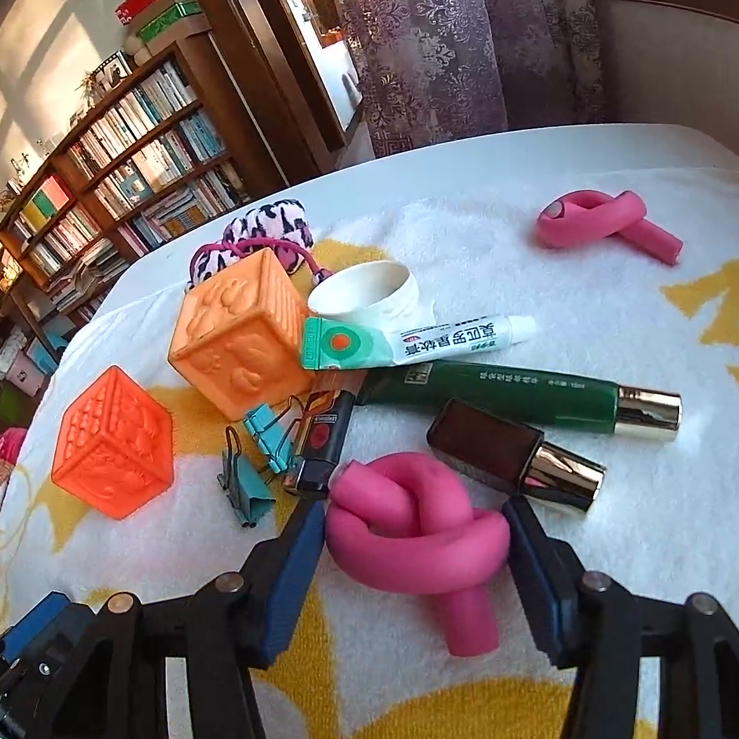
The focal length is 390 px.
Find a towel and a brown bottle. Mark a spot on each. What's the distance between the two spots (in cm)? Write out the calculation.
Towel: at (706, 481), depth ≈ 10.6 cm
Brown bottle: at (508, 456), depth ≈ 11.8 cm
Difference across the image ≈ 7.4 cm
Depth difference = 11.8 - 10.6 = 1.2 cm
Straight-line distance = √(difference across the image² + depth difference²) = √(7.4² + 1.2²) = 7.5 cm
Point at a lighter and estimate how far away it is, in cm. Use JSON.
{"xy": [324, 446], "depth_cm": 14.8}
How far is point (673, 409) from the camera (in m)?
0.108
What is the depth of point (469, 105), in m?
0.456
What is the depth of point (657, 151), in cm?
24.0
